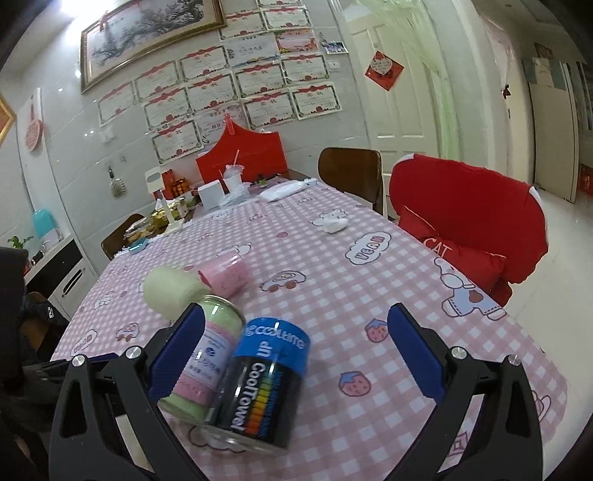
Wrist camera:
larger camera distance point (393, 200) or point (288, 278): point (393, 200)
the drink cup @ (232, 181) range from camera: 843 mm
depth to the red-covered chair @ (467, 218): 396 mm
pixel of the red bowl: not found
